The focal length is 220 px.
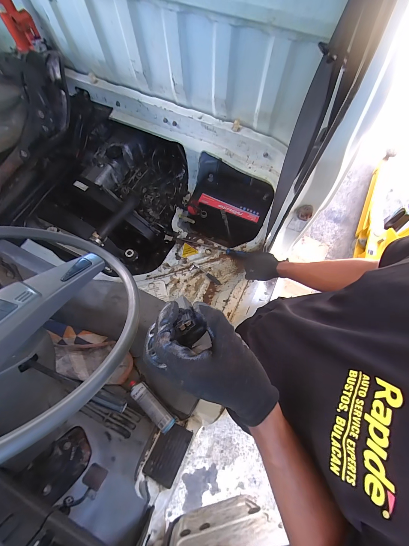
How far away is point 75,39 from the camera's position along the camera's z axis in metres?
0.64

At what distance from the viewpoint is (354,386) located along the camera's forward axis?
0.675 feet

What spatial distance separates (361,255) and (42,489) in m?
2.01

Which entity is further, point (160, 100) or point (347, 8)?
point (160, 100)

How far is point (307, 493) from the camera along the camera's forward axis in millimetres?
239

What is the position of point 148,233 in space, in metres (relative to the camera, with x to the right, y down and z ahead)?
(-0.231, -0.164, 0.905)

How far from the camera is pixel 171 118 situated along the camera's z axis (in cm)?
76.7

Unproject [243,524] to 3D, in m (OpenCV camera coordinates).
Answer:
(0.109, 0.694, 0.607)

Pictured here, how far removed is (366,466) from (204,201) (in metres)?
0.82

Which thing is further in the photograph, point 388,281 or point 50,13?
point 50,13

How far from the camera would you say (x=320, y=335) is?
0.879 ft

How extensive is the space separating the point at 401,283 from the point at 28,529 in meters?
0.58

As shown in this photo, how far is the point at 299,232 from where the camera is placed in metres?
0.78

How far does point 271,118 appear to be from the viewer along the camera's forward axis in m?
0.73

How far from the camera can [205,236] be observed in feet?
3.37

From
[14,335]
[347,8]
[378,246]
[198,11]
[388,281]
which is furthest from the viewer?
[378,246]

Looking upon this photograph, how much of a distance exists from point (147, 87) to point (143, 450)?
124.9 centimetres

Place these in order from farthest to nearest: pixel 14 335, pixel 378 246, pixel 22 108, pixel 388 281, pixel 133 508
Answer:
pixel 378 246 → pixel 133 508 → pixel 22 108 → pixel 14 335 → pixel 388 281

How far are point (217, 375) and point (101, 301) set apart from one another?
62.7 cm

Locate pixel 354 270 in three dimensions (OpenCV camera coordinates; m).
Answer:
(0.319, -0.005, 0.467)

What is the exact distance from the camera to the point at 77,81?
74.7 centimetres

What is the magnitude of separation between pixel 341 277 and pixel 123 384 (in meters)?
0.84

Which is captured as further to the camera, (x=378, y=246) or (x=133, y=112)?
(x=378, y=246)
